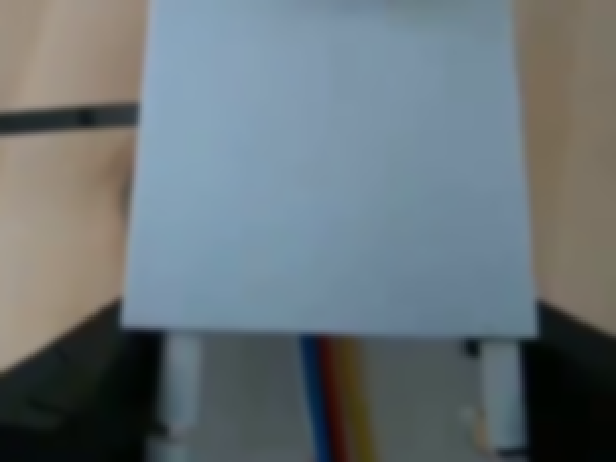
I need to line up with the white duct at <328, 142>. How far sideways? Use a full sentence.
The left-right offset of the white duct at <328, 142> with respect to the end effector is 0.1 in left.
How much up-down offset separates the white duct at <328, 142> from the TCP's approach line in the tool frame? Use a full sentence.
In end-effector coordinates, the vertical delta from the gripper's pointing axis to the white duct at <328, 142> is 1.4 in up.
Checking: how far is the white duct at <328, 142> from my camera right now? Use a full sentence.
The camera is separated from the white duct at <328, 142> by 3.2 in.
